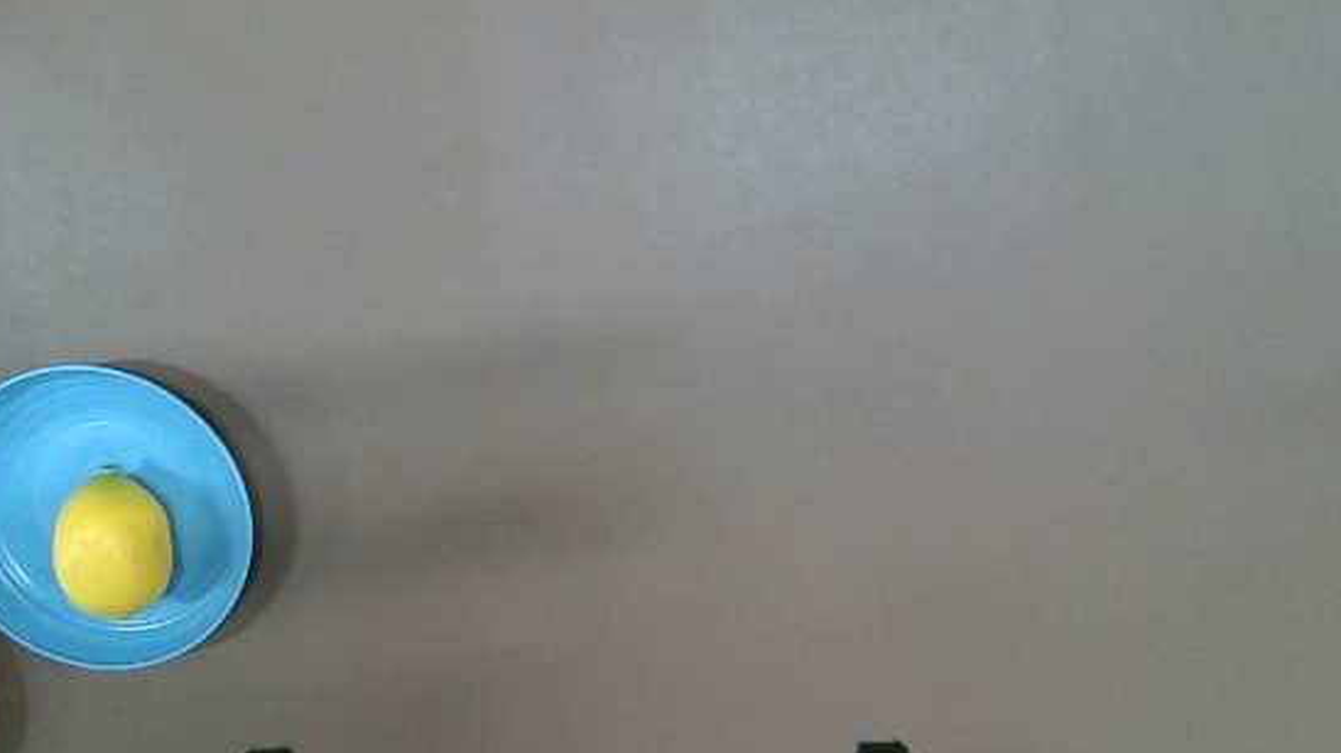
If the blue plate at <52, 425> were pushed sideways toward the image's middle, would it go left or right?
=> Right.
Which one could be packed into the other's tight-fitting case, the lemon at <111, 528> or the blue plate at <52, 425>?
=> The lemon.
